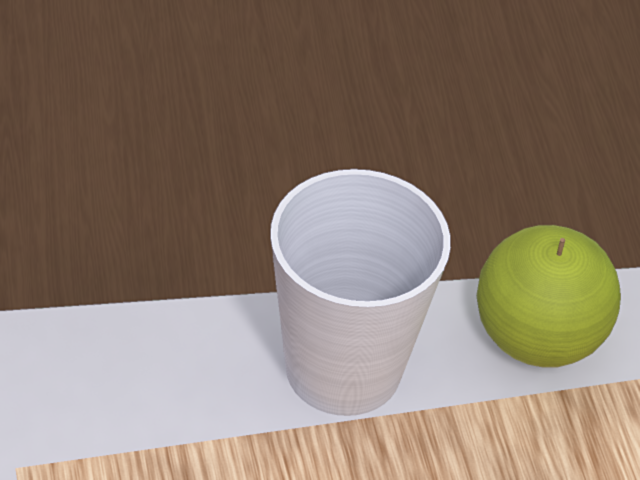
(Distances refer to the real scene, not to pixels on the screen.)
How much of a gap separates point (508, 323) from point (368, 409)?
0.079 metres

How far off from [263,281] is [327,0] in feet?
1.476

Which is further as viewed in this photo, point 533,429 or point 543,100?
point 543,100

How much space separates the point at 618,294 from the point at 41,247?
1.219 metres

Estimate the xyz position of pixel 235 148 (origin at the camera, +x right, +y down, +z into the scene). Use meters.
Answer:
(-0.095, -0.103, 2.180)

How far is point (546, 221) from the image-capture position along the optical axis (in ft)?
7.022

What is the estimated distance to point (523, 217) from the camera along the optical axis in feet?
7.027

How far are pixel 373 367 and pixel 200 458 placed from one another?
3.66 inches

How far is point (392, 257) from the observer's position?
922 mm

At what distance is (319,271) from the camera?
0.932 m

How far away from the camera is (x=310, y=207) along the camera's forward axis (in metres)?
0.899

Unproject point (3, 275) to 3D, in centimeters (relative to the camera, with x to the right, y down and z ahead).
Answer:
(-33.4, 3.7, 203.8)

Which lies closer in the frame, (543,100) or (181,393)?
(181,393)

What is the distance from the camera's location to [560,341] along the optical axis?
0.916 meters

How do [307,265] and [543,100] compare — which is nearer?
[307,265]

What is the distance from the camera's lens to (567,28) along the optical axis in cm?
234.6

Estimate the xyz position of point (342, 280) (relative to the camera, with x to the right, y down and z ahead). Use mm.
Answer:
(11, 20, 941)

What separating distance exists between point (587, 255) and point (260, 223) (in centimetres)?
120.3

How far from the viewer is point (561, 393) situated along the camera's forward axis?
946 mm

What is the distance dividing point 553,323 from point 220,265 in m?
1.176

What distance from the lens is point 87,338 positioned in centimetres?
94.8
